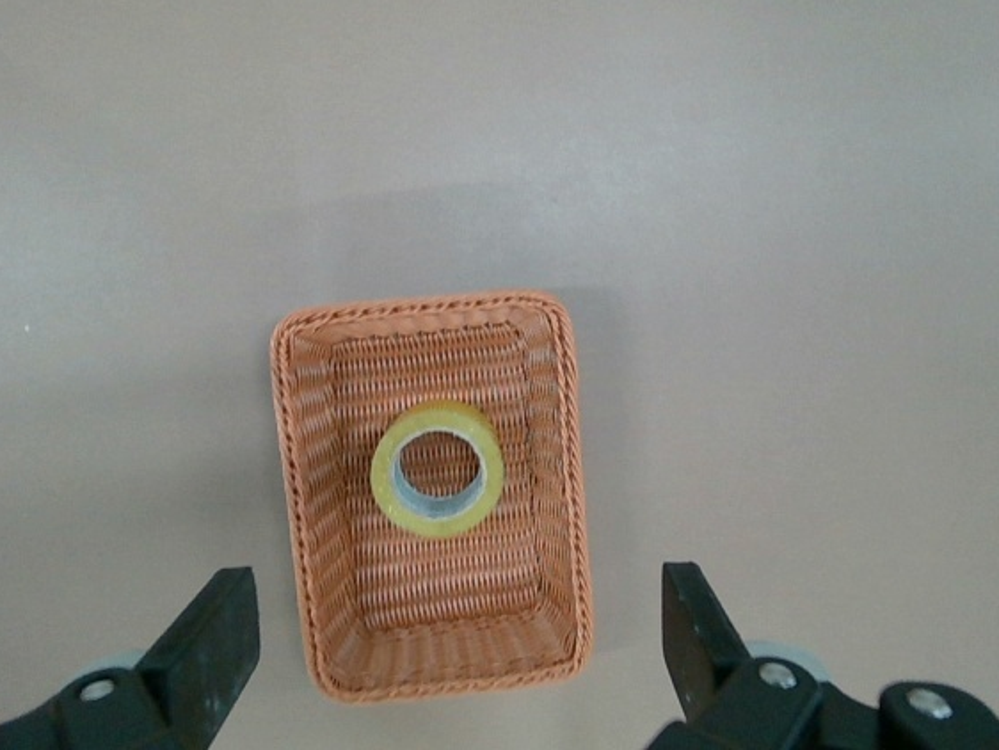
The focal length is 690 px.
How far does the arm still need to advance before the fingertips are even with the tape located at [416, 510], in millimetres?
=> 406 millimetres ahead.
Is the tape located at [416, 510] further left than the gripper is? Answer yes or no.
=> Yes
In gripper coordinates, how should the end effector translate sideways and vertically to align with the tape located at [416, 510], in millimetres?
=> Move 61 millimetres to the left and 145 millimetres down.
